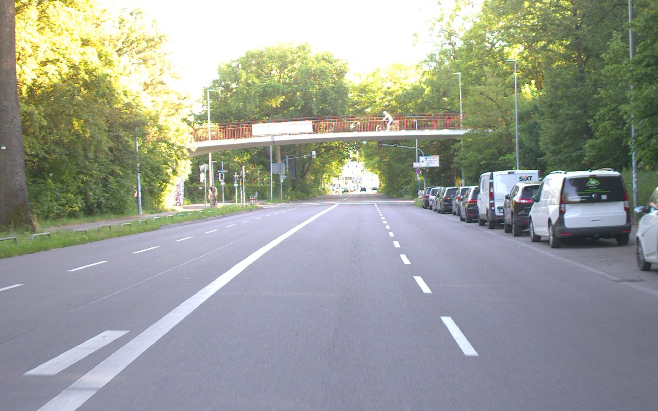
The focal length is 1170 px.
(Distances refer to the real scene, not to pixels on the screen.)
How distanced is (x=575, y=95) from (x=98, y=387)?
42.7 metres

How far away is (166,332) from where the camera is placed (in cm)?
1193

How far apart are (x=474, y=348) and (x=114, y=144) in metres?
38.4

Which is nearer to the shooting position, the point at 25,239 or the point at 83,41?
the point at 25,239

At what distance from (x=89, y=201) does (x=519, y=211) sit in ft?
79.7

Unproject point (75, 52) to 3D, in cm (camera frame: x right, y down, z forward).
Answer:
(-1004, -591, 4686)

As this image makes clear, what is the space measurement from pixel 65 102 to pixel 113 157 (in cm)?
880

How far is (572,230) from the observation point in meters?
27.1

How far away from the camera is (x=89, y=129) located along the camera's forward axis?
168 feet

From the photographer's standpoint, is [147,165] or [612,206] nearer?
[612,206]

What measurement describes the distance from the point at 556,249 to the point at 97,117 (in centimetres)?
2668

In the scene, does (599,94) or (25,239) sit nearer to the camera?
(25,239)

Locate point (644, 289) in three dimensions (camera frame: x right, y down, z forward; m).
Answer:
(4.66, 1.28, 17.22)

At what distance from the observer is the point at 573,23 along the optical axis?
5023cm

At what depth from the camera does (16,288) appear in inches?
678

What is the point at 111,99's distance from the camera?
157ft

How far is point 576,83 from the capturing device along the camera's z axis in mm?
49416

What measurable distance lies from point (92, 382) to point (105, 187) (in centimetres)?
4629

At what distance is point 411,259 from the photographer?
23682 millimetres

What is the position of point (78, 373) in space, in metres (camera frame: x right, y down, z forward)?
(-1.98, 1.37, 9.37)

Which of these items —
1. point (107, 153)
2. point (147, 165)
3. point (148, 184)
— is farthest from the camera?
point (148, 184)

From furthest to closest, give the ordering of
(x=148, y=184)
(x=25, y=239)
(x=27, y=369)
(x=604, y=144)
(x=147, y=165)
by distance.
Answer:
(x=148, y=184) > (x=147, y=165) > (x=604, y=144) > (x=25, y=239) > (x=27, y=369)

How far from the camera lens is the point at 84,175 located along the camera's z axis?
174 ft
